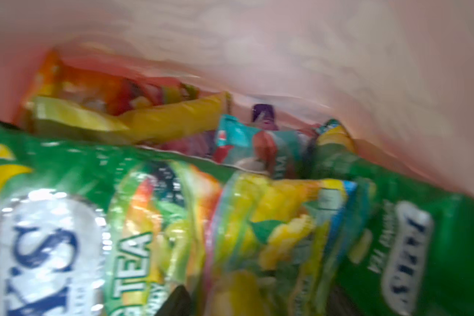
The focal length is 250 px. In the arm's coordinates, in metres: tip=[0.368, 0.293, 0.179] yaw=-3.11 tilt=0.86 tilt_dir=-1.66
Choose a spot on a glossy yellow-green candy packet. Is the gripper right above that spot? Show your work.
Glossy yellow-green candy packet: at (255, 243)
Spot straight below the gripper: (253, 295)
Gap right in the image ≈ 0.000 m
Gap up in the image ≈ 0.019 m
Image right, in the arm's axes = (cos(yaw), sin(yaw)) = (cos(-3.11), sin(-3.11)) = (-1.000, -0.032)
Image up, in the arm's axes = (-sin(yaw), cos(yaw)) = (0.032, -1.000)
Move = gap right * image right + gap up * image up = 0.000 * (-1.000, -0.032) + 0.019 * (0.032, -1.000) = (0.001, -0.019) m
Goal = tip + move = (0.368, 0.293) + (0.001, -0.019) = (0.369, 0.274) m
Distance to move = sqrt(0.001^2 + (-0.019)^2) = 0.019 m
Lined up (within 0.02 m)? 0.019 < 0.02, so yes
